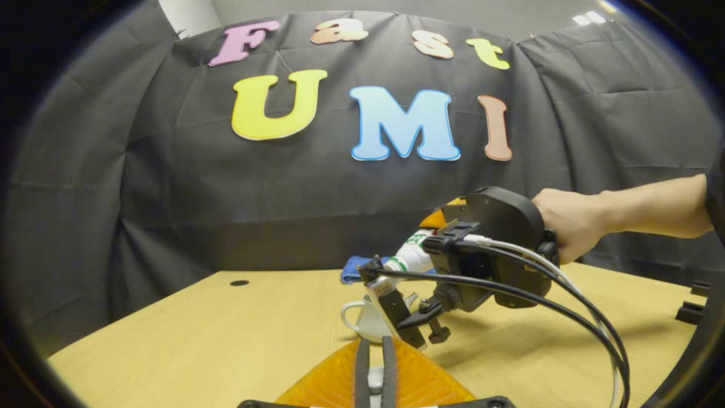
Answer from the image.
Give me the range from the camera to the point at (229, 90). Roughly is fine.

76 centimetres, roughly.

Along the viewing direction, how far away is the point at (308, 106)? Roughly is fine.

The camera is 78 centimetres from the point at (308, 106).

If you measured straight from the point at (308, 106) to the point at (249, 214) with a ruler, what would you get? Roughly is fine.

Somewhere around 46 centimetres.

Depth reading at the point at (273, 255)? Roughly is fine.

It's 77 centimetres away.

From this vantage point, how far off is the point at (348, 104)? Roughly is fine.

Depth: 80 centimetres.

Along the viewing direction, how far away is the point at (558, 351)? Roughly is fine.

Depth: 19 centimetres.

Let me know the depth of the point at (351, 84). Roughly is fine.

Maybe 81 centimetres.

